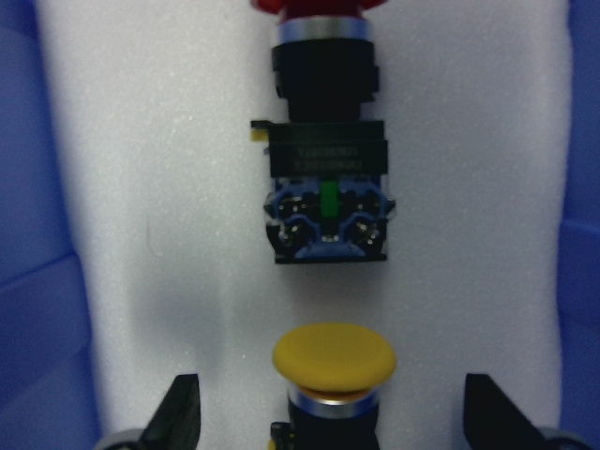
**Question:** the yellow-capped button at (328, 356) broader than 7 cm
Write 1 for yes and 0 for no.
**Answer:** 0

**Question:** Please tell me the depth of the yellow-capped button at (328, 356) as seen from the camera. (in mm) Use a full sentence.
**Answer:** From where the picture was taken, the yellow-capped button at (328, 356) is about 137 mm away.

